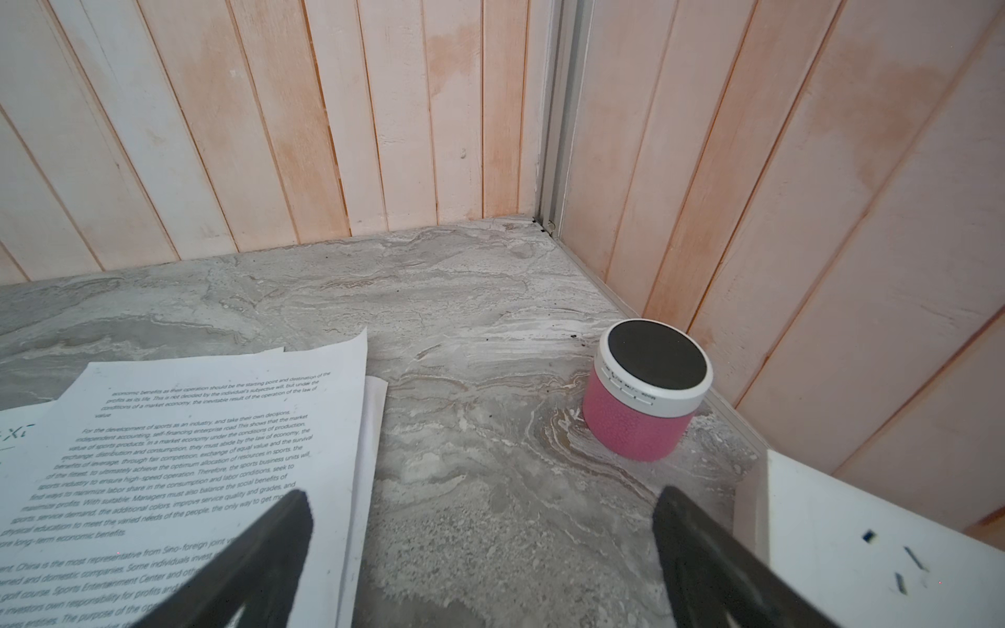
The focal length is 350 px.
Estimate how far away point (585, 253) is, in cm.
48.2
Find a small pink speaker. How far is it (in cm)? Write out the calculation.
Position in the image: (650, 376)
Edges: (607, 446), (675, 328)
Size in the image = sqrt((675 - 607)**2 + (446 - 328)**2) = 136 px
Actual size ~ 8.0 cm
Distance = focal length * actual size / size in the image = 350 * 8.0 / 136 = 20.6 cm
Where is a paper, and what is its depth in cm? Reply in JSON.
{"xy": [176, 446], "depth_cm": 22.2}
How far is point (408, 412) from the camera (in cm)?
24.1
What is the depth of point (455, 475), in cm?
20.7
